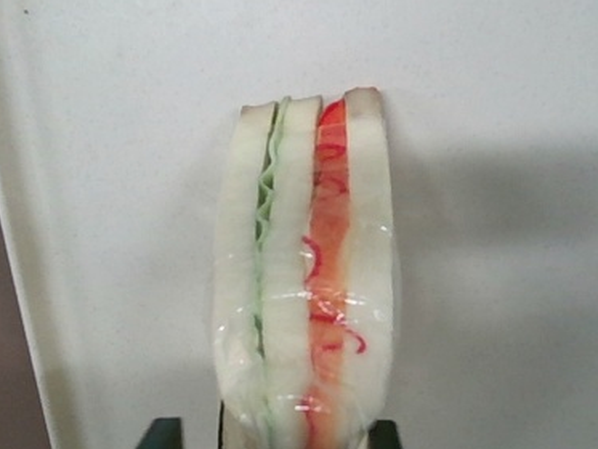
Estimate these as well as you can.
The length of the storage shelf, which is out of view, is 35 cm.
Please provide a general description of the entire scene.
A layered sandwich in clear wrapping is positioned over a plain, pale surface, with its green and reddish-orange fillings visible between slices of white bread. Dark gripper tips appear at the bottom edge of the image, and a shadow falls on the surface to the right.

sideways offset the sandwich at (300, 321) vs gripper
7 millimeters to the right.

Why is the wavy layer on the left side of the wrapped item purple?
The wavy layer on the left side is green, not purple.

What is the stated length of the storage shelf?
The stated length of the storage shelf is 35 cm.

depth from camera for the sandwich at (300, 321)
~152 millimeters.

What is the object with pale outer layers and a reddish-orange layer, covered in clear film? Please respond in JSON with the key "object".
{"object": "sandwich"}

